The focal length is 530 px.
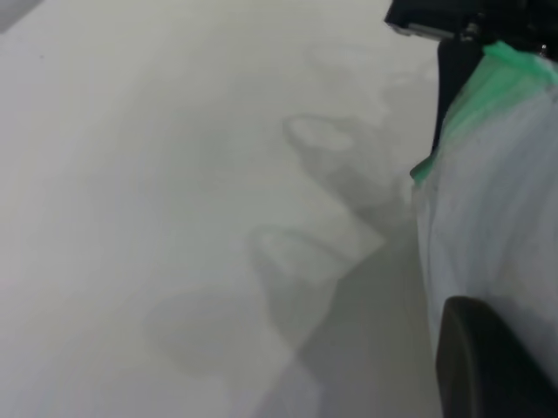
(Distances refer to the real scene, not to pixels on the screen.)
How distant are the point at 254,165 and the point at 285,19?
0.556 ft

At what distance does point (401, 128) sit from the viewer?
0.379 metres

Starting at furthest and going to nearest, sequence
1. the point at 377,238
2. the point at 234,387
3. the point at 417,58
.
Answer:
the point at 417,58
the point at 377,238
the point at 234,387

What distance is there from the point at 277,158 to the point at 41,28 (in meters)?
0.194

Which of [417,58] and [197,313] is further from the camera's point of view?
[417,58]

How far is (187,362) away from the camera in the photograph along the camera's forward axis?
0.230 metres

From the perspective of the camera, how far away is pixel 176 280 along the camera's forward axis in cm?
25.8

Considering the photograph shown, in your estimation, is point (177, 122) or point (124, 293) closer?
point (124, 293)

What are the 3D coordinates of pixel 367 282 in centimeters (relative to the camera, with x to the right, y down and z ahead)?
(4.3, 3.6, 28.1)

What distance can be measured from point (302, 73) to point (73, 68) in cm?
15.8

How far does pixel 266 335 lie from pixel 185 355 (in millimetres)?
38

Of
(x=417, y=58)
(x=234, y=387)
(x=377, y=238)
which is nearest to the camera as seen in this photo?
(x=234, y=387)

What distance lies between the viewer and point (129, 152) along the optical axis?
313 mm

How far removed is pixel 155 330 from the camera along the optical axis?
23.7 centimetres

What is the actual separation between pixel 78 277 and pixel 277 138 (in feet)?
0.516

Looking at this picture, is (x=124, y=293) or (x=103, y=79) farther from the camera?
(x=103, y=79)

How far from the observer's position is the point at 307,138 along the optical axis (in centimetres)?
35.6

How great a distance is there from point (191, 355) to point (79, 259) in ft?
0.240

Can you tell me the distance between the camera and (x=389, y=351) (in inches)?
10.03

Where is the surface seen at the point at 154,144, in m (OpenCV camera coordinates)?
(-0.078, -0.043, 0.322)

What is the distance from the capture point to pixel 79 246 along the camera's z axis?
26.1 centimetres

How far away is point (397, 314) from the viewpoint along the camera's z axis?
10.65 inches

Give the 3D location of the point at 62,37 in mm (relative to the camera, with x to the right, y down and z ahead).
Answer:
(-154, -124, 374)
